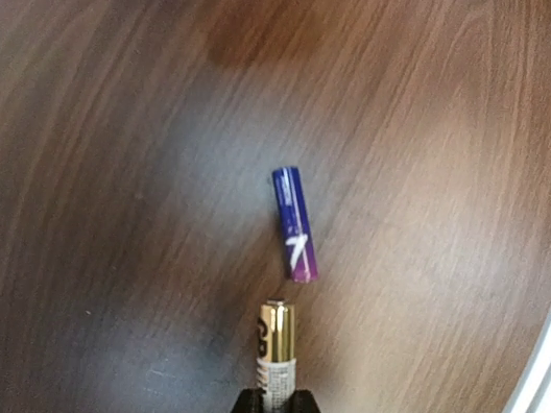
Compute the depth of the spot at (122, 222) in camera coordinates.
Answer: Estimated at 136 millimetres.
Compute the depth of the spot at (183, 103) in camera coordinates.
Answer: Roughly 142 millimetres.
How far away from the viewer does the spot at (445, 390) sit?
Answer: That's 127 millimetres.
